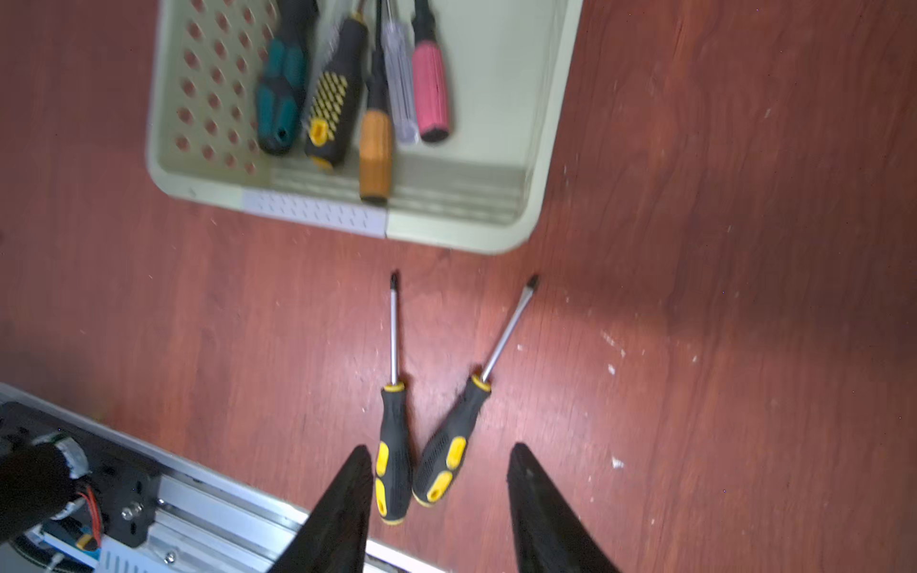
**Question:** Which direction, left or right, would the teal-handled screwdriver at <282, 84> need to go to end up on the other side of the pink-handled screwdriver at <431, 96> as seen by the camera?
Options: right | left
**Answer:** right

**Question:** Would a small rightward step of the gripper, as seen by the wrist camera, shrink its side-to-side gap to the teal-handled screwdriver at <282, 84>?
Options: no | yes
**Answer:** no

